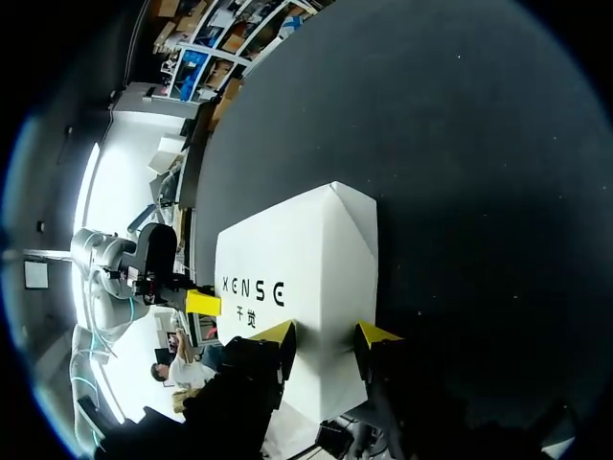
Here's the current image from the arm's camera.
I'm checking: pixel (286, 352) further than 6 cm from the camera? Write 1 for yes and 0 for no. 1
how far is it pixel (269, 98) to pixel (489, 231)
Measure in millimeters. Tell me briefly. In the real scene, pixel (269, 98) and pixel (489, 231) are separated by 382 mm, point to point.
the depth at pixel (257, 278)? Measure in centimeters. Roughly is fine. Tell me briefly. The distance between the lens and pixel (257, 278) is 14 cm.
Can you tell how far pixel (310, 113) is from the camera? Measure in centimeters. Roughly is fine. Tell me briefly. Measured from the camera, pixel (310, 113) is 20 cm away.
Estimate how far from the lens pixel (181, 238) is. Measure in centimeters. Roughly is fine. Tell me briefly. Measured from the camera, pixel (181, 238) is 113 cm away.
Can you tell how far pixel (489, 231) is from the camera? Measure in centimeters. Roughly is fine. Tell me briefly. Pixel (489, 231) appears at a camera distance of 8 cm.
